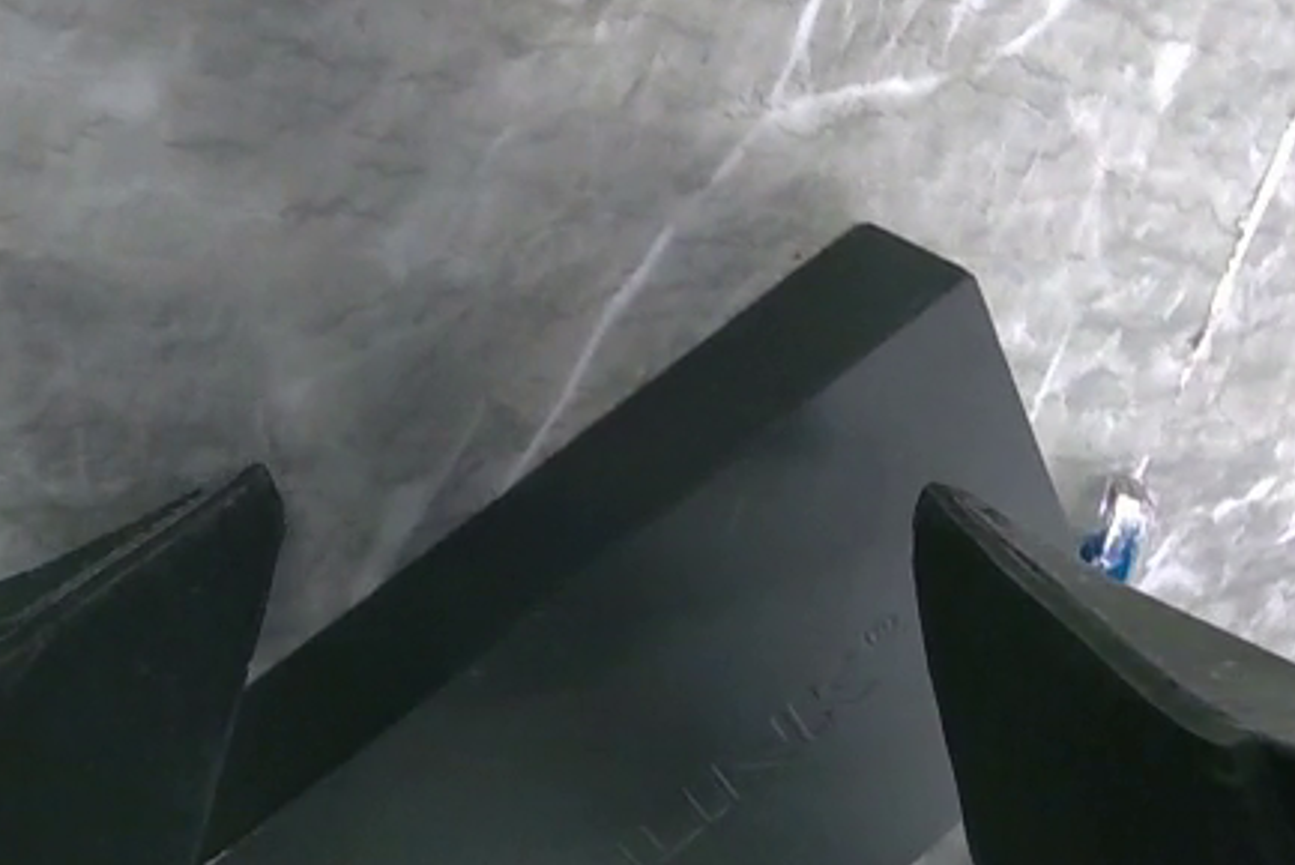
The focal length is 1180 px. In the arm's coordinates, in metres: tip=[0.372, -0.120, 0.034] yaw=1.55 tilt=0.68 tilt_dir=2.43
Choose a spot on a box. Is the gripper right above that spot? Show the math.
Box: at (671, 776)
Spot straight below the gripper: (527, 439)
Gap right in the image ≈ 0.012 m
Gap up in the image ≈ -0.047 m
Image right, in the arm's axes = (cos(yaw), sin(yaw)) = (cos(1.55), sin(1.55)) = (0.021, 1.000)
Image up, in the arm's axes = (-sin(yaw), cos(yaw)) = (-1.000, 0.021)
Move = gap right * image right + gap up * image up = 0.012 * (0.021, 1.000) + (-0.047) * (-1.000, 0.021) = (0.047, 0.011) m
Goal = tip + move = (0.372, -0.120) + (0.047, 0.011) = (0.419, -0.109) m
Length of the move = sqrt(0.047^2 + 0.011^2) = 0.048 m
Lined up (within 0.02 m)? 0.048 >= 0.02, so no
